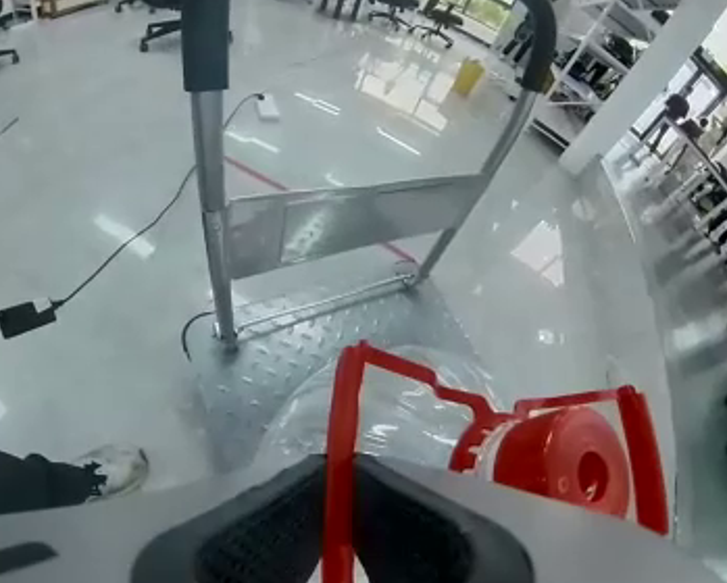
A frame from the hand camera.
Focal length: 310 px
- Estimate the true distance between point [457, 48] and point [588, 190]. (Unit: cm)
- About 334.9 centimeters, straight-line.
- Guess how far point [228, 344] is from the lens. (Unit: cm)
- Depth: 55.9 centimeters.
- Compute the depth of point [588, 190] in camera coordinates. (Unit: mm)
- Depth: 2132 millimeters.
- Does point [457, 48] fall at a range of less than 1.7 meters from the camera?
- no
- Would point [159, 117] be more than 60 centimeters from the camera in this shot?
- yes
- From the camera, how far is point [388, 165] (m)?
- Looks like 1.467 meters.
